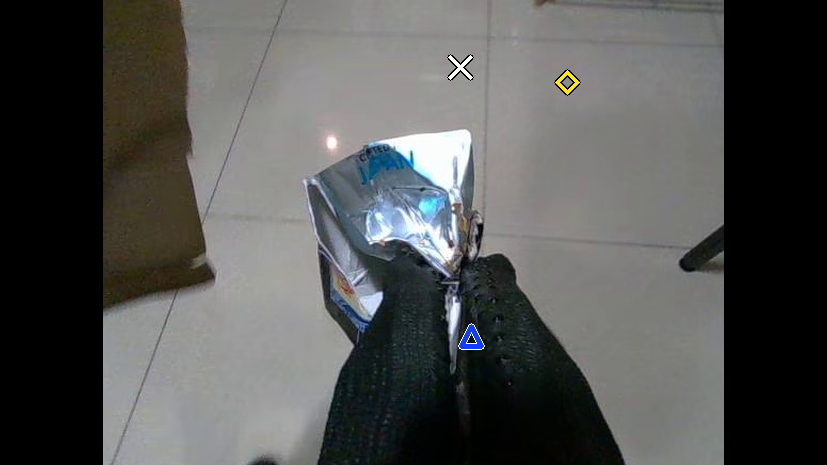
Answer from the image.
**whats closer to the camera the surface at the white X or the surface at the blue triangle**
The surface at the blue triangle.

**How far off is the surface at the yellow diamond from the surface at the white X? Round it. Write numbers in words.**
Twenty-three centimetres.

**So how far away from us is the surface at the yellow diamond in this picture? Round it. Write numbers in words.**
Ninety centimetres.

